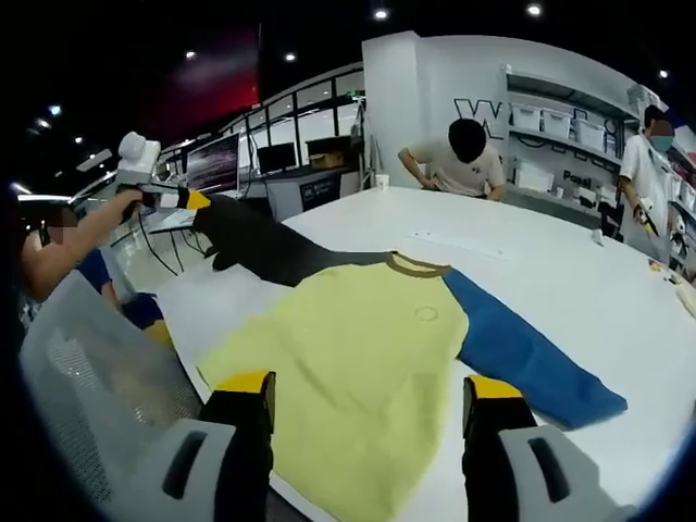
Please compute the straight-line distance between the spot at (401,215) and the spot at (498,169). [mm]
815
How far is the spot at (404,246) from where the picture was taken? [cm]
54
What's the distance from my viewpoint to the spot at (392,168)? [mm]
2514
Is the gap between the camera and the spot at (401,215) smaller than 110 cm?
Yes
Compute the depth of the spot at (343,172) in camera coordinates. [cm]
243
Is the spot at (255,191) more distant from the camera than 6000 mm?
No
